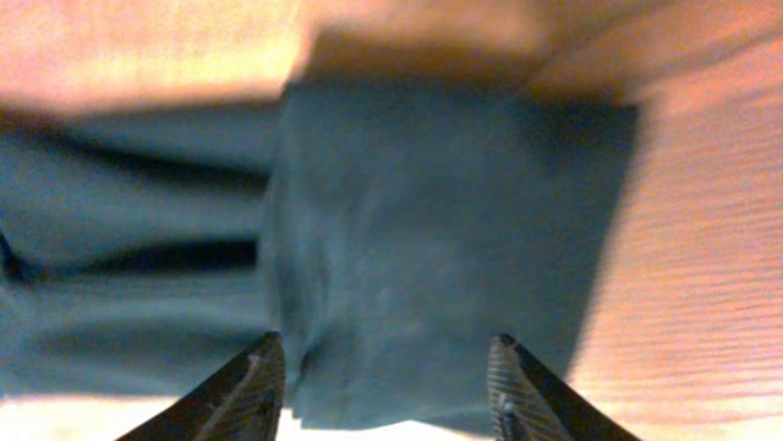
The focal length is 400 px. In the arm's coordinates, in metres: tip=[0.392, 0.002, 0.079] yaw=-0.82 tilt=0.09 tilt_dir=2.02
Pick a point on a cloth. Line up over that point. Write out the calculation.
Cloth: pixel (371, 218)
Spot straight below the gripper: (406, 220)
Gap right in the image ≈ -0.016 m
Gap up in the image ≈ 0.000 m
Image right, in the arm's axes = (cos(yaw), sin(yaw)) = (cos(-0.82), sin(-0.82)) = (0.682, -0.731)
Image up, in the arm's axes = (-sin(yaw), cos(yaw)) = (0.731, 0.682)
Move = gap right × image right + gap up × image up = -0.016 × (0.682, -0.731) + 0.000 × (0.731, 0.682) = (-0.011, 0.012) m
Goal = tip + move = (0.392, 0.002) + (-0.011, 0.012) = (0.381, 0.014) m
Distance to move = √((-0.011)² + 0.012²) = 0.016 m
Lined up before the move (within 0.02 m)? 0.016 < 0.02, so yes
